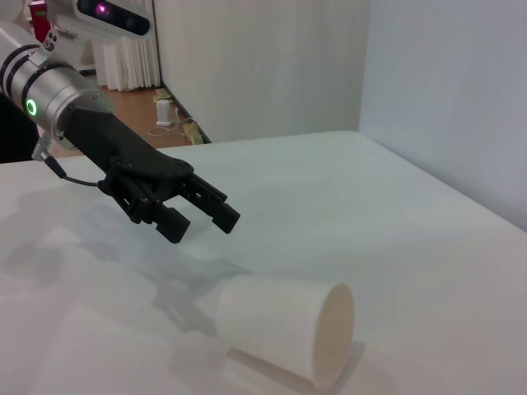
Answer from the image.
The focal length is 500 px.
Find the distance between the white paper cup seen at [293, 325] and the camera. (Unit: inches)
around 12.1 inches

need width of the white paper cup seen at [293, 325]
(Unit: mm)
around 54 millimetres

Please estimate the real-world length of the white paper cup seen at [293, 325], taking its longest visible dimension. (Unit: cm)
around 9.3 centimetres

